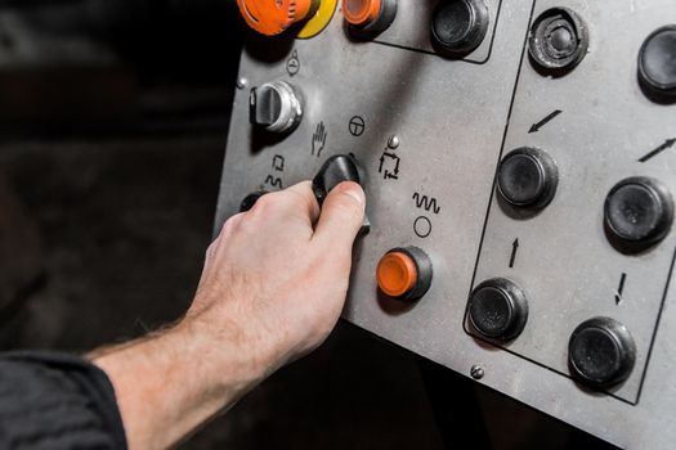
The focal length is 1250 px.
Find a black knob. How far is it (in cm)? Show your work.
Location: (338, 176)
Edges: (328, 158), (366, 232)
Size in the image = sqrt((366 - 328)**2 + (232 - 158)**2) = 83 px
Real size ~ 4.2 cm
Distance from the camera = focal length * real size / size in the image = 1250 * 4.2 / 83 = 63.3 cm
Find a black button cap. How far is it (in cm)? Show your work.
Location: (639, 212)
Edges: (618, 243), (658, 181)
Size in the image = sqrt((658 - 618)**2 + (243 - 181)**2) = 74 px
Real size ~ 3.1 cm
Distance from the camera = focal length * real size / size in the image = 1250 * 3.1 / 74 = 52.4 cm
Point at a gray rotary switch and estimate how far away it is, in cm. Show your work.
Location: (276, 107)
Edges: (249, 102), (301, 111)
Size in the image = sqrt((301 - 249)**2 + (111 - 102)**2) = 53 px
Real size ~ 2.8 cm
Distance from the camera = focal length * real size / size in the image = 1250 * 2.8 / 53 = 66.0 cm
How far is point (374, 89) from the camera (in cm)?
63.3
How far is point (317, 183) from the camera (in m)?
0.642
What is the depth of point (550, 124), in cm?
56.8
